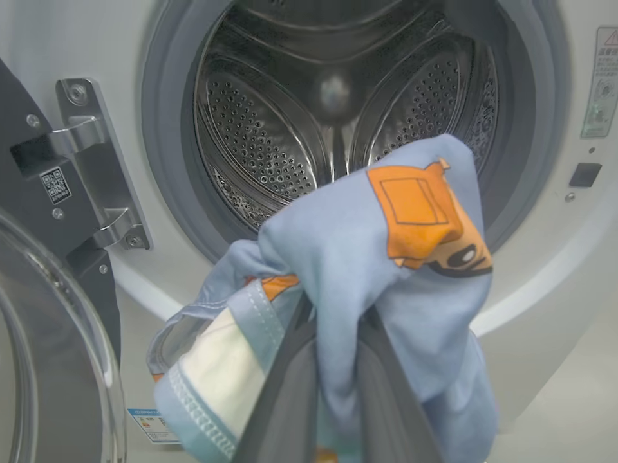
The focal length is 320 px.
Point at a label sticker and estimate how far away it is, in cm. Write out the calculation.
Pixel: (611, 36)
Opposite edges: (597, 137), (614, 27)
Size in the image = √((614 − 597)² + (137 − 27)²) = 111 px
True size ≈ 7.8 cm
Distance from the camera = focal length × true size ÷ size in the image = 320 × 7.8 ÷ 111 = 22.5 cm
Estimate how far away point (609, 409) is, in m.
0.670
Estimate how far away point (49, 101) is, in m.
0.216
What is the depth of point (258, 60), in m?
0.516
